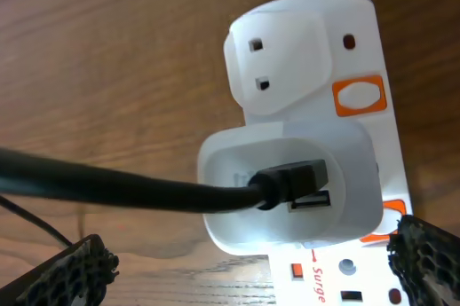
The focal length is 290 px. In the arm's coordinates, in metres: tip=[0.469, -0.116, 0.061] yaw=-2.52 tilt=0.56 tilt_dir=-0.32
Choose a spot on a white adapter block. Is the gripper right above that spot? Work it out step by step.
White adapter block: at (248, 149)
Spot straight below the gripper: (252, 239)
Gap right in the image ≈ -0.001 m
Gap up in the image ≈ 0.034 m
Image right, in the arm's axes = (cos(yaw), sin(yaw)) = (cos(-2.52), sin(-2.52)) = (-0.813, -0.582)
Image up, in the arm's axes = (-sin(yaw), cos(yaw)) = (0.582, -0.813)
Move = gap right × image right + gap up × image up = -0.001 × (-0.813, -0.582) + 0.034 × (0.582, -0.813) = (0.021, -0.027) m
Target = tip + move = (0.469, -0.116) + (0.021, -0.027) = (0.490, -0.143) m
Length of the move = √(0.021² + (-0.027)²) = 0.034 m
Lined up (within 0.02 m)? 0.034 ≥ 0.02, so no
